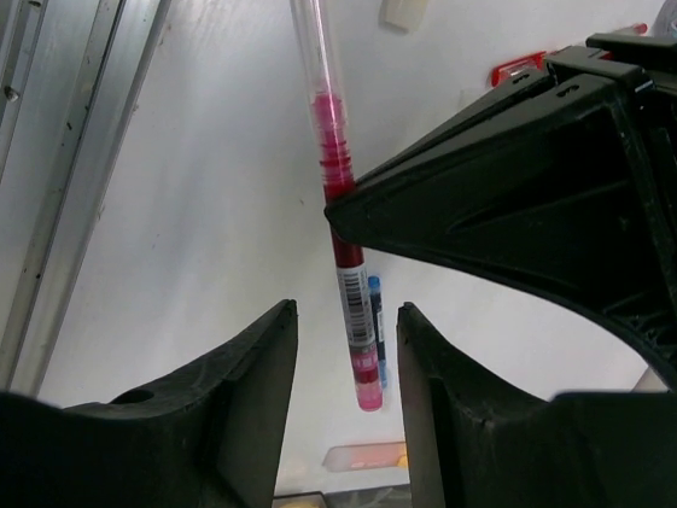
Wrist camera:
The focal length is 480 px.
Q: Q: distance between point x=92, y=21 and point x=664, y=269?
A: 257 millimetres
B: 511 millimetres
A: A: 257 millimetres
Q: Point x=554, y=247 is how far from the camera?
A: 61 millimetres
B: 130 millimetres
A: B: 130 millimetres
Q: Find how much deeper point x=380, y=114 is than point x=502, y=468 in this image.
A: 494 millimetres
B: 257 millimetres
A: B: 257 millimetres
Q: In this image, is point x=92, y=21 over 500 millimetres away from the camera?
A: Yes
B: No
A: B: No
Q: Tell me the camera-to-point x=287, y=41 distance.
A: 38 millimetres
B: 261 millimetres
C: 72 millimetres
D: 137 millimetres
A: B: 261 millimetres
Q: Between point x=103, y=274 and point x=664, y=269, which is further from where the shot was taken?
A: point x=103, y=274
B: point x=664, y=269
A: A: point x=103, y=274
